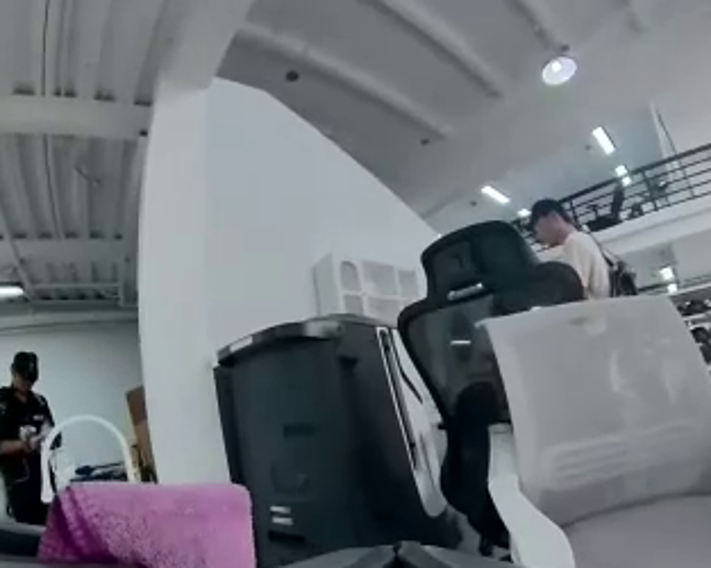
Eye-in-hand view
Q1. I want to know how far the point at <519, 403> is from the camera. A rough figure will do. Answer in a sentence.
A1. In camera coordinates, the point at <519, 403> has a depth of 0.5 metres.

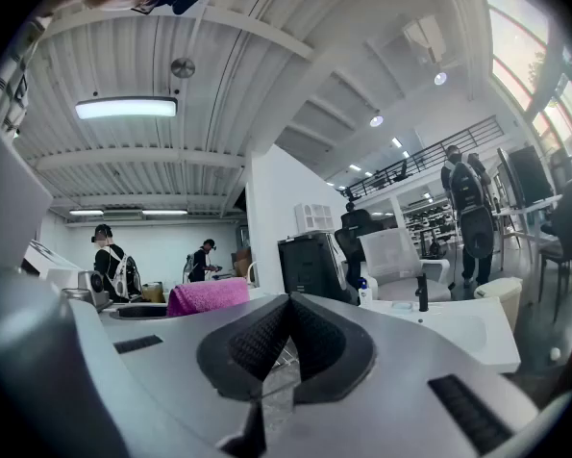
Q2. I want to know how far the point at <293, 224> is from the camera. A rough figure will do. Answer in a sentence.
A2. In camera coordinates, the point at <293, 224> has a depth of 3.1 metres.

